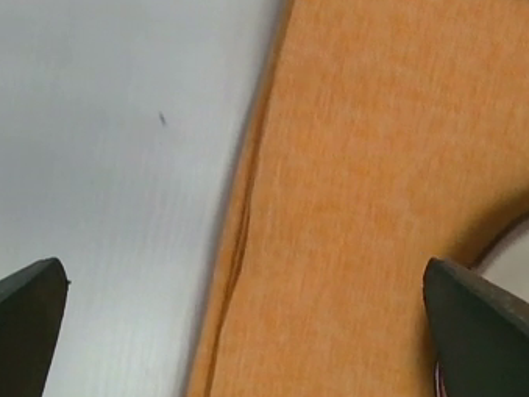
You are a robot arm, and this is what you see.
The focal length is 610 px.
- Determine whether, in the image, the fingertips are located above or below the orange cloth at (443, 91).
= below
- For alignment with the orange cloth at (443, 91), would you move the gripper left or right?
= right
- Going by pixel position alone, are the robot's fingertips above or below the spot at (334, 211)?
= below
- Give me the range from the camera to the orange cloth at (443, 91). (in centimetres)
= 33.3
